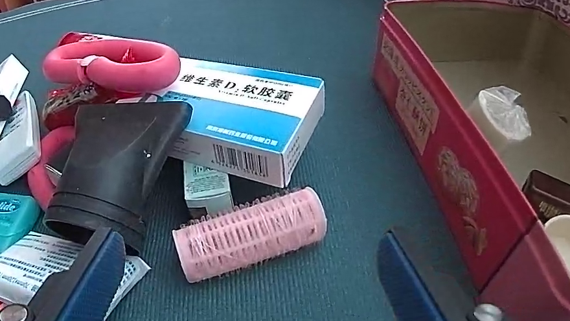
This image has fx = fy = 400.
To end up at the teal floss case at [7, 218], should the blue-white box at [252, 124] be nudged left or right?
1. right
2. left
2.

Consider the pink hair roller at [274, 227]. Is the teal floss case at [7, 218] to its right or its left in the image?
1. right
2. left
2.

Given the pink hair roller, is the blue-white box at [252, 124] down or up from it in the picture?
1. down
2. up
2.

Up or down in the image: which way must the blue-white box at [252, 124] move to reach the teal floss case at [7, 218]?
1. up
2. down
2.

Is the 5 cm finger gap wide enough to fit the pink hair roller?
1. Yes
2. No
1.

